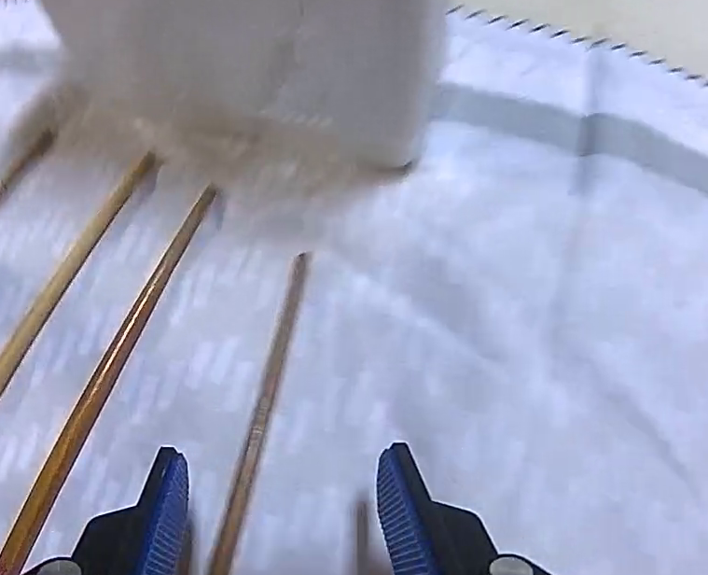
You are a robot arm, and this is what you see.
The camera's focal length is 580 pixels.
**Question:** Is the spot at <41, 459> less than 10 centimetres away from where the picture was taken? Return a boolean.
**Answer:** False

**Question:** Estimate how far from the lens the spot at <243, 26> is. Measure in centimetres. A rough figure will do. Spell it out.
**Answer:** Sixteen centimetres

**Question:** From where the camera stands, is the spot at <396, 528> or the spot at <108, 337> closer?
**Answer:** The spot at <396, 528>

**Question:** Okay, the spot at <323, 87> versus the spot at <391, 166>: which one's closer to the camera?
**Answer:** The spot at <323, 87>

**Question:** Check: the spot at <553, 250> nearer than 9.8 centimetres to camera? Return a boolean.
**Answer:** False

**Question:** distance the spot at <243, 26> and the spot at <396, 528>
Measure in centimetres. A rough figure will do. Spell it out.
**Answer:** Fourteen centimetres

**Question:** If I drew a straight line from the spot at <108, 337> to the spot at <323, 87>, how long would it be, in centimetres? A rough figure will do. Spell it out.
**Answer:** Eleven centimetres

